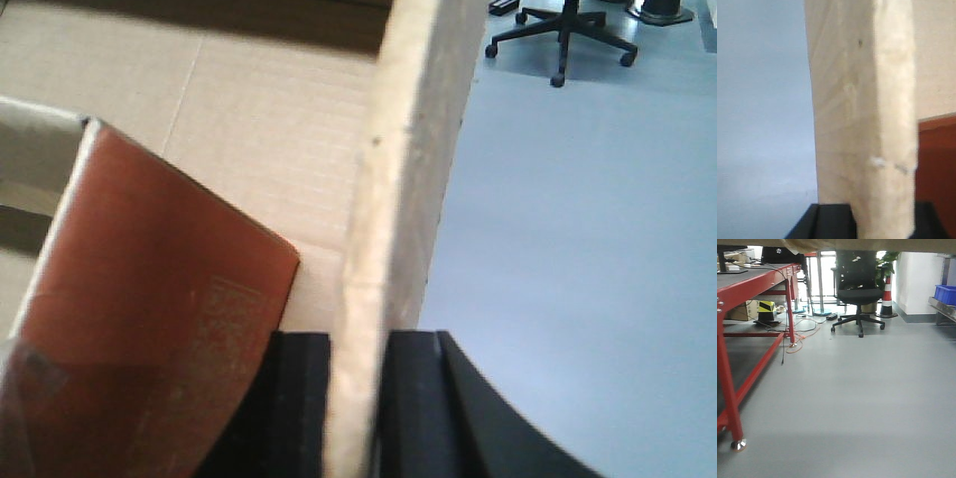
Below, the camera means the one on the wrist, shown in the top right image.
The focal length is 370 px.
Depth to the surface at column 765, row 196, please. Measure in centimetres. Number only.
108.7
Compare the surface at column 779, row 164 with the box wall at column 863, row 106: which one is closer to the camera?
box wall at column 863, row 106
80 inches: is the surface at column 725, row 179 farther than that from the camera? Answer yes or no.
No
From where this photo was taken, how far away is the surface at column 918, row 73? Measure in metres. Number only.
0.294
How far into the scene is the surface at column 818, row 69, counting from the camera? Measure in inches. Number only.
6.8
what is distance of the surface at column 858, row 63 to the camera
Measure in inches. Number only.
4.0
